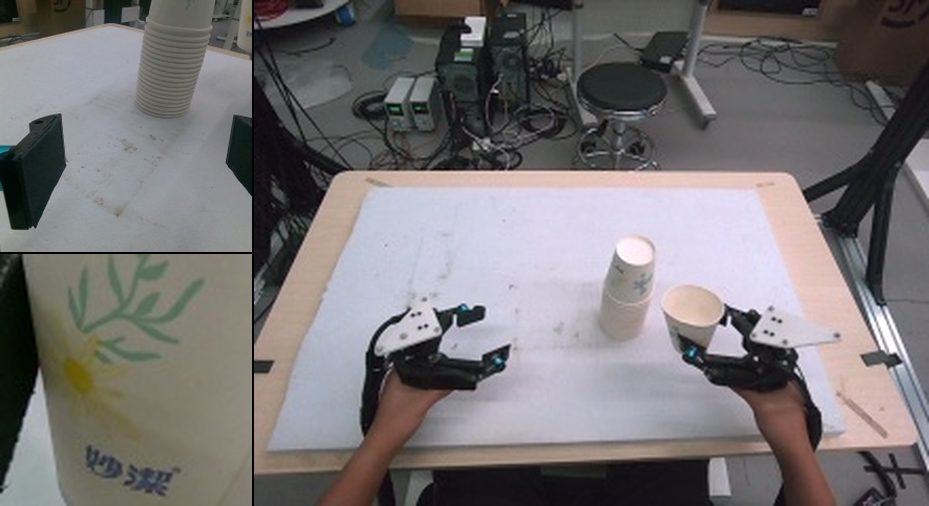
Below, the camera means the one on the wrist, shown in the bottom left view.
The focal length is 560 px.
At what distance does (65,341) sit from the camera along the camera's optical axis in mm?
83

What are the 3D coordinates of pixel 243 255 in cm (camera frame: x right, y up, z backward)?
(1.4, 1.5, -6.4)

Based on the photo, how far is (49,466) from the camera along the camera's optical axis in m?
0.217

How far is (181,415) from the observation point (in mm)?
78

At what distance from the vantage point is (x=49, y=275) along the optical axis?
7.8cm

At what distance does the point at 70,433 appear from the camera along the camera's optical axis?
3.64 inches

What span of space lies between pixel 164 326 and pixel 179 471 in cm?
2.4

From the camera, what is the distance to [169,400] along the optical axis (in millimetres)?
77

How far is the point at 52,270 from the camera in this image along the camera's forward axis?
7.7cm

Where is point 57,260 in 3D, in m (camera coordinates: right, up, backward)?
(-0.009, 0.016, -0.075)

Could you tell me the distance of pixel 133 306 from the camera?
2.80 inches

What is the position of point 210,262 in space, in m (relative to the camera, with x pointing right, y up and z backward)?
(0.010, 0.014, -0.065)

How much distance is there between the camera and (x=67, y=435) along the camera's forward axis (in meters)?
0.094

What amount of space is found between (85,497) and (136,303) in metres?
0.040

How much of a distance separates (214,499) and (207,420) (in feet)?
0.050
